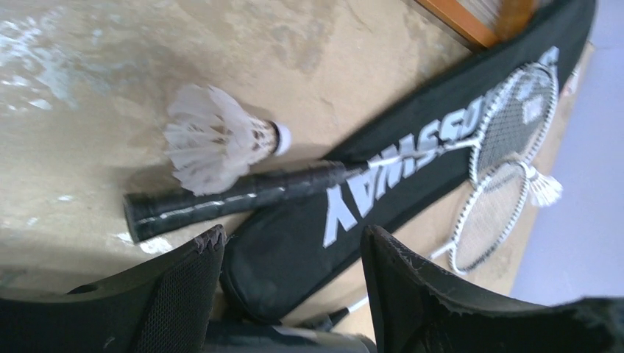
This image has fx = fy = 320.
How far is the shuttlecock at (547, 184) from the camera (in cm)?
57.6
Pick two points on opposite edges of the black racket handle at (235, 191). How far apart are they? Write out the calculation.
Actual size ≈ 16.8 cm
Edge pixels: (127, 219), (346, 164)
Size in pixels = √((346 − 127)² + (219 − 164)²) = 226 px
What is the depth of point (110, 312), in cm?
6.3
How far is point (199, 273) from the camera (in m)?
0.112
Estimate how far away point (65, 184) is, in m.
0.179
